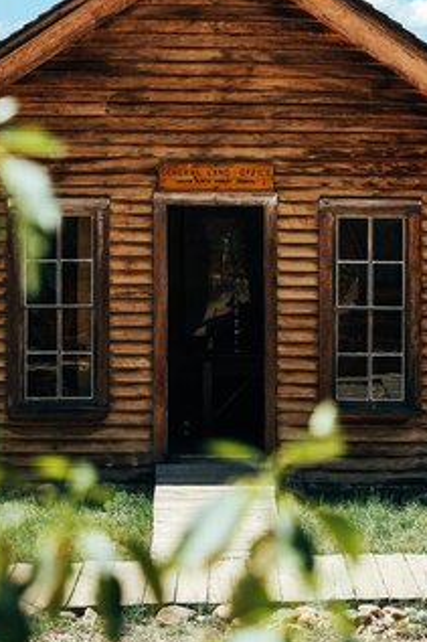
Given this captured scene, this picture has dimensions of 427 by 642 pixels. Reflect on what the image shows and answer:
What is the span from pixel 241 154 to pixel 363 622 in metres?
5.52

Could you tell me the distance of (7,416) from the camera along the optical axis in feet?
50.6

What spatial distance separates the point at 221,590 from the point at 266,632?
1028 centimetres

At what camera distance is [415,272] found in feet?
50.3

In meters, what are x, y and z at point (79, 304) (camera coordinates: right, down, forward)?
(-1.28, -0.15, 15.36)

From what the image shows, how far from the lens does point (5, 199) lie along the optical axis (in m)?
14.6

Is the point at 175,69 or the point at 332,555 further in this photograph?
the point at 175,69

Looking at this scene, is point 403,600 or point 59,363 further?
point 59,363

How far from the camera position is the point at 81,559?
1.68 metres

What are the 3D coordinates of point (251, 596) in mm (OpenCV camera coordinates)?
(36, 258, 1532)

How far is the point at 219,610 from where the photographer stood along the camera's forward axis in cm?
1114

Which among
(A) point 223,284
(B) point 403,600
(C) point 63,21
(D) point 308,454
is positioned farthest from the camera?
(A) point 223,284

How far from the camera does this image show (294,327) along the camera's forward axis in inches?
605

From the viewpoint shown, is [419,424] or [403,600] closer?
[403,600]

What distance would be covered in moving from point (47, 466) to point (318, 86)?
13.7 metres

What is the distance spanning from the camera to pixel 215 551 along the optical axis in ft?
4.57

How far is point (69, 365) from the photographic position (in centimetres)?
1545

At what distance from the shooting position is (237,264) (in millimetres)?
21031

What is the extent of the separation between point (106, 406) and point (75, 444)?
476 mm

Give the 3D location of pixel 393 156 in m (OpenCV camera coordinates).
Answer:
(1.71, -1.55, 15.18)

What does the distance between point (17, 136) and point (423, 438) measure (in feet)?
47.0

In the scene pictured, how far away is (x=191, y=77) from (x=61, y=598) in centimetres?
1369

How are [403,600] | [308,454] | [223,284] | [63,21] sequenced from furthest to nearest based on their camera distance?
[223,284], [63,21], [403,600], [308,454]
